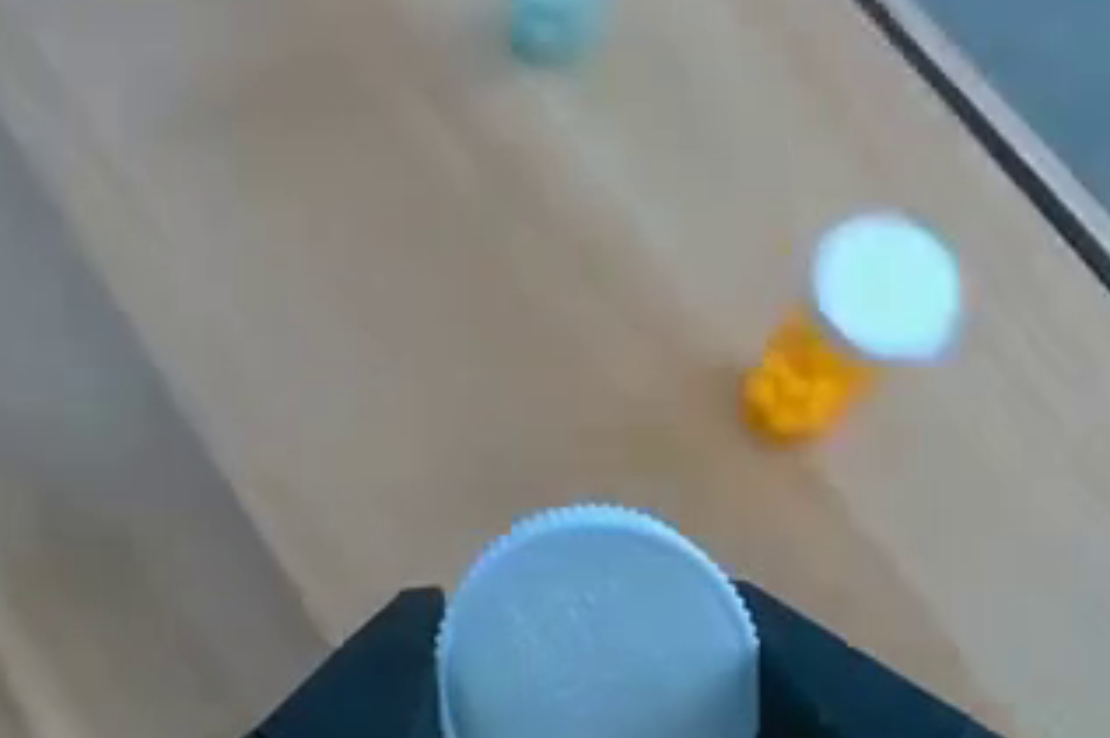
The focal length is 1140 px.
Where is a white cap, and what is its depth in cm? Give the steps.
Pixel: (600, 641)
Edges: (439, 682), (758, 682)
Span in pixels = 758 - 439 = 319 px
Actual span ≈ 2.4 cm
Depth = focal length · actual span / span in pixels = 1140 · 2.4 / 319 = 8.6 cm
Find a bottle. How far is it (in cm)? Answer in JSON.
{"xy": [880, 316], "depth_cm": 19.5}
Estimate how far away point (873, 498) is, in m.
0.252
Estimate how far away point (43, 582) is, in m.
0.284
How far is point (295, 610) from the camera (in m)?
0.285
